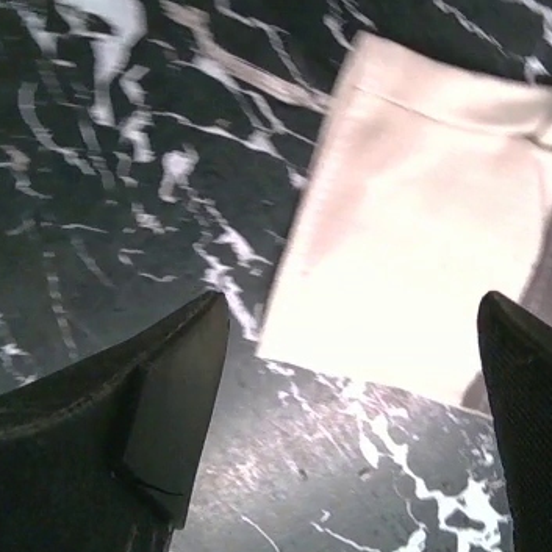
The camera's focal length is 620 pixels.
In gripper-forward terms, how far away is the glove near (462, 186) from the tips?
(A) 6.1 in (B) 2.9 in (C) 13.0 in (D) 27.6 in
=> B
Which way must you shift to be aligned with the glove near (462, 186): left or right?
(A) left (B) right
=> B
